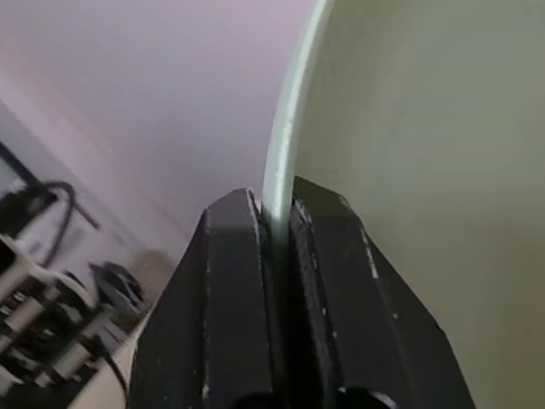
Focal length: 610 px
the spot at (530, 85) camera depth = 15.0 cm.
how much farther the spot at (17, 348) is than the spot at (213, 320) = 23.8 cm.
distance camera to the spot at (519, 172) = 14.8 cm.
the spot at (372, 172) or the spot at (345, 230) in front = The spot at (345, 230).
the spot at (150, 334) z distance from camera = 6.7 cm.
